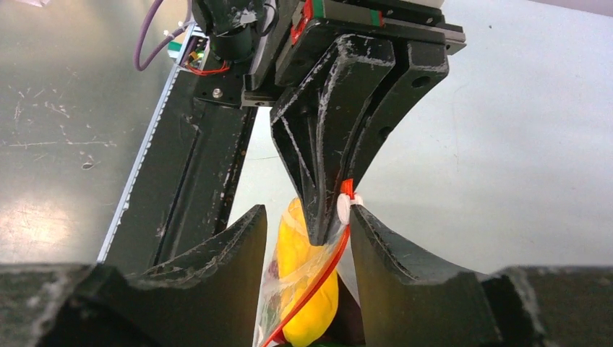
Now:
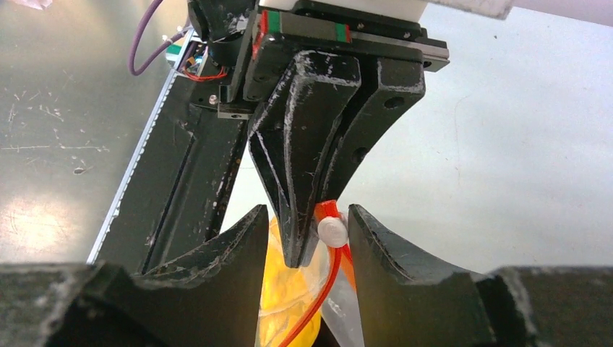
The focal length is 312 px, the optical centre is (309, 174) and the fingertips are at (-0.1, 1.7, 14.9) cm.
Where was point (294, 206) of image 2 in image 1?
[323, 184]
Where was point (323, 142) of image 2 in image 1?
[353, 122]
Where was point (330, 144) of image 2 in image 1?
[359, 123]
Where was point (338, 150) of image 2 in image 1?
[366, 129]
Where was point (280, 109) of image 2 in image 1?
[311, 93]
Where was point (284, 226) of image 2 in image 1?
[308, 207]
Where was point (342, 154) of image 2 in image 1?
[369, 133]
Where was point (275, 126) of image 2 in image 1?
[301, 110]
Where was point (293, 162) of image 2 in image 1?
[325, 141]
